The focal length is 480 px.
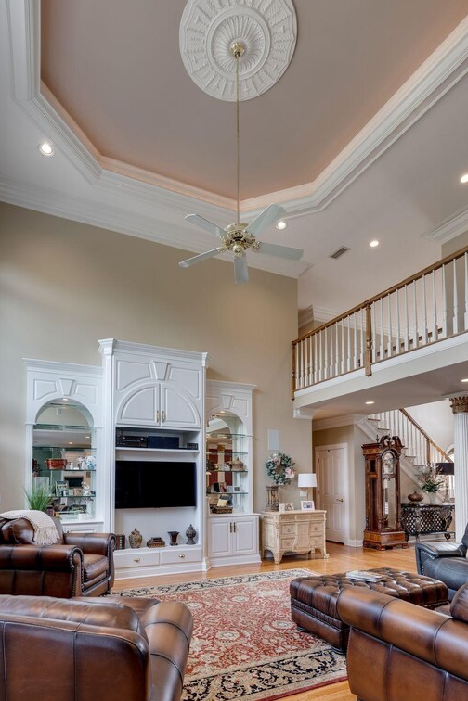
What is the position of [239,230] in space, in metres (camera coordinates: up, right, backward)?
(1.13, 0.05, -4.60)

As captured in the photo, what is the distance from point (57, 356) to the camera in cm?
664

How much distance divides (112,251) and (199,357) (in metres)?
2.06

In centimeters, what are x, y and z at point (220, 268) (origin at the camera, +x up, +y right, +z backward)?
(137, -22, -821)

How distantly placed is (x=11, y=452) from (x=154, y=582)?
2449 millimetres

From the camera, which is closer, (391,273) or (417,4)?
(417,4)

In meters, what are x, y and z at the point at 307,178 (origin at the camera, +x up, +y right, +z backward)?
(2.44, 1.06, -6.95)

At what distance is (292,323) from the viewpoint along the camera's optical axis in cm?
879

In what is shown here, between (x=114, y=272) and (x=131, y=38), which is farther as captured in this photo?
(x=114, y=272)

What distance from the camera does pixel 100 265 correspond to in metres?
7.25

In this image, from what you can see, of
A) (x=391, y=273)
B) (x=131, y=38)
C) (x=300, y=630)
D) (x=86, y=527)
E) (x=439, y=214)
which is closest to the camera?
(x=300, y=630)

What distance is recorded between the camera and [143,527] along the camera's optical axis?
21.8 feet

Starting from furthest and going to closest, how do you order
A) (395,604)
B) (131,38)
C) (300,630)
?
(131,38) → (300,630) → (395,604)

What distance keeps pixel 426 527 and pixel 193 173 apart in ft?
28.0

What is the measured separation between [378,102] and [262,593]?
18.7ft

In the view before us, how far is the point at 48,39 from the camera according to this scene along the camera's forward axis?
478 centimetres

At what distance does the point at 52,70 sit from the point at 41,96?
0.90 feet

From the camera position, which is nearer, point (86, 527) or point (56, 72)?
point (56, 72)

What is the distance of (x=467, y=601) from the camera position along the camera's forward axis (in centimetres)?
209

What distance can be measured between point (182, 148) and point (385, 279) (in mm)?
5293

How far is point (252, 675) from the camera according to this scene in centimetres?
312

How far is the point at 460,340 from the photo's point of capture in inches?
212

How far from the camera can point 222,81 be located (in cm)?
523
